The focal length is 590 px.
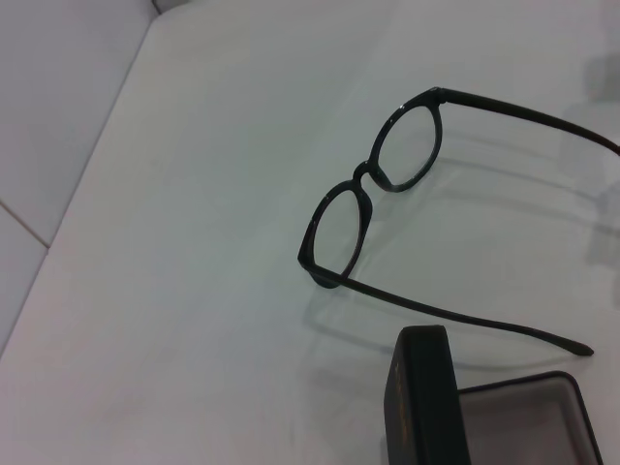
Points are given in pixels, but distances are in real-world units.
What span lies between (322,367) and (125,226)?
0.754 ft

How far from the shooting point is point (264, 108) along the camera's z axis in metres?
0.512

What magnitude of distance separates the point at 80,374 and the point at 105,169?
8.69 inches

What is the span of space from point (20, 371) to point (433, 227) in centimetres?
29.3

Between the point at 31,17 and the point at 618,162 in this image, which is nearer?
the point at 618,162

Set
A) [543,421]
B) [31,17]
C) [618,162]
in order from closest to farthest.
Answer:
[543,421] < [618,162] < [31,17]

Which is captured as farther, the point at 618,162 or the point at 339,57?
the point at 339,57

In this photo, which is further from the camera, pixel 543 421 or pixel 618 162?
pixel 618 162

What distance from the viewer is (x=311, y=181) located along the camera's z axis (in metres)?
0.427

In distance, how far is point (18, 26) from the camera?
50.3 cm

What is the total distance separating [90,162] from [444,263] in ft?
1.201

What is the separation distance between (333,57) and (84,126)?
243 mm

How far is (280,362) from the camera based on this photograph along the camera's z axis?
13.14 inches

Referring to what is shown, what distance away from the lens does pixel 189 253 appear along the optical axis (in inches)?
16.68

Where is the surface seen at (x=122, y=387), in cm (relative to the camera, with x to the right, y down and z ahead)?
(-11.1, 9.3, 36.5)

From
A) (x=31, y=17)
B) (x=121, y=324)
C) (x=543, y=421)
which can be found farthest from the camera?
(x=31, y=17)

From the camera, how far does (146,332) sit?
1.273 feet

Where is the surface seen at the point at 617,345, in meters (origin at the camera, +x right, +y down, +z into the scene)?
(0.143, 0.050, 0.271)

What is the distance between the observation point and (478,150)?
0.384m

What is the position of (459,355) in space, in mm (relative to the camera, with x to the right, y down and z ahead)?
(78, 60, 297)

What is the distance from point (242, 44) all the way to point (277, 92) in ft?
0.379

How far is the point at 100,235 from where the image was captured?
476mm

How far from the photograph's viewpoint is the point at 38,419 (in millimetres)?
373
